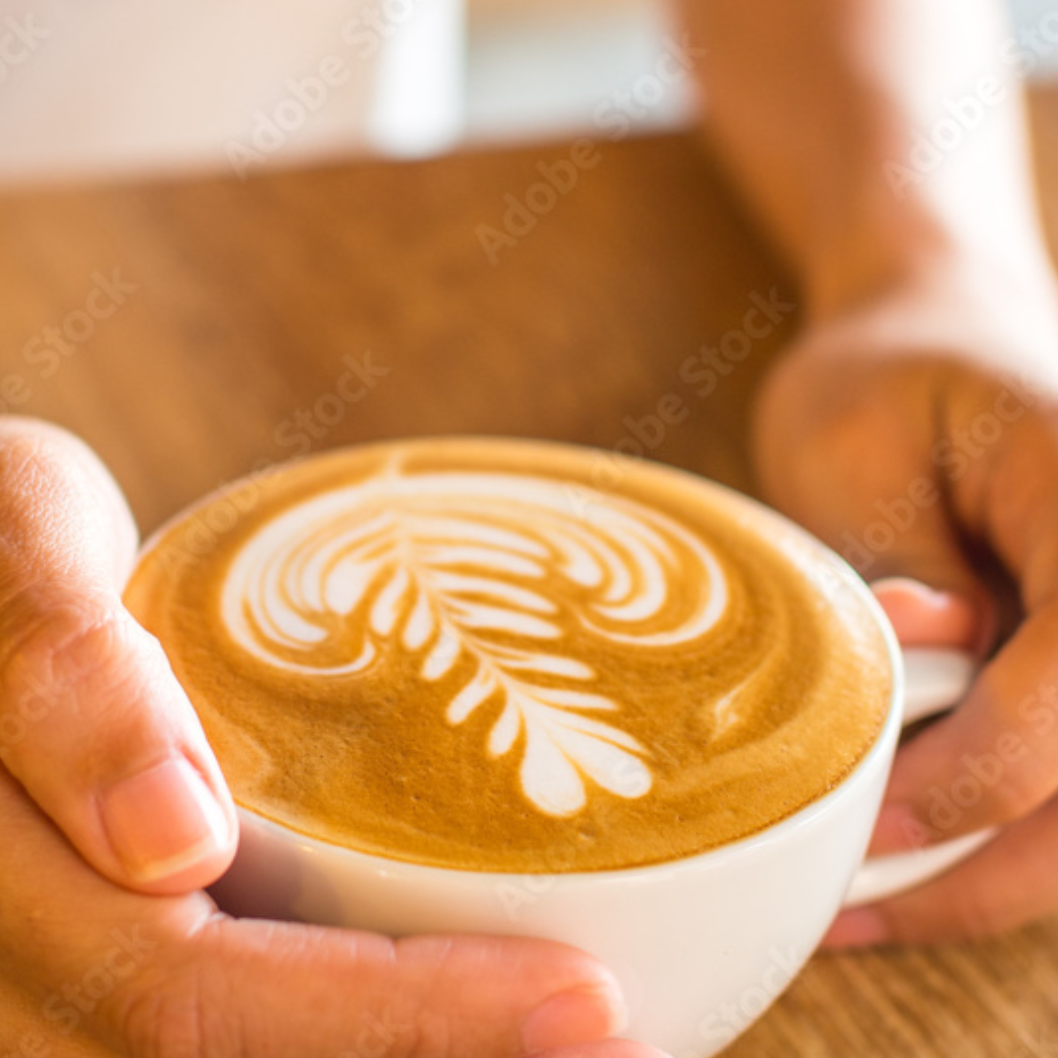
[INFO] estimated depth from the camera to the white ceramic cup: 37.0 centimeters
